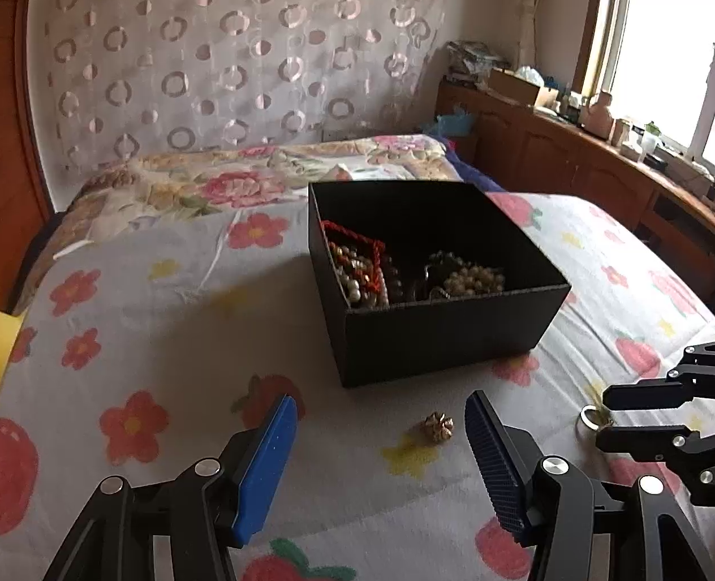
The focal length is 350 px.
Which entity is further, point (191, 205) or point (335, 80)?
point (335, 80)

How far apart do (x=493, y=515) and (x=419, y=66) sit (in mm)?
2261

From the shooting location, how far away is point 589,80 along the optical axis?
136.6 cm

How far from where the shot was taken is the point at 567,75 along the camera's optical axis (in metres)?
1.45

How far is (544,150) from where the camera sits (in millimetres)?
1376

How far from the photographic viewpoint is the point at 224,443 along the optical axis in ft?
0.48

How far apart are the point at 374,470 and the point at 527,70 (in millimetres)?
1956

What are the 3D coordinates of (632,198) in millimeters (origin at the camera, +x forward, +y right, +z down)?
(1006, 1055, -381)

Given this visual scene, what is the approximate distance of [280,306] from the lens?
21.8 centimetres

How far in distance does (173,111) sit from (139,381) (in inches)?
75.18

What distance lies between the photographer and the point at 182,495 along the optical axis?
2.37 inches

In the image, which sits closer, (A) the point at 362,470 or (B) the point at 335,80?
(A) the point at 362,470

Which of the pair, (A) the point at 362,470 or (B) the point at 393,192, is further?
(B) the point at 393,192

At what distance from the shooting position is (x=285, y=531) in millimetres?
118

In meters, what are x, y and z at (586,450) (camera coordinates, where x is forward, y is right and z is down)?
(0.148, 0.126, 0.088)

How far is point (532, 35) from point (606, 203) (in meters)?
1.24

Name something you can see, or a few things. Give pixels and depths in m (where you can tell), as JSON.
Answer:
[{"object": "ring", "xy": [591, 417]}, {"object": "small gold trinket", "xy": [438, 427], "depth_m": 0.156}, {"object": "wooden cabinet", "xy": [581, 153], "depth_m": 1.185}, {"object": "black open box", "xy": [440, 322], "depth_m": 0.156}]

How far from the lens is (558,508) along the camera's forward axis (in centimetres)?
5.2
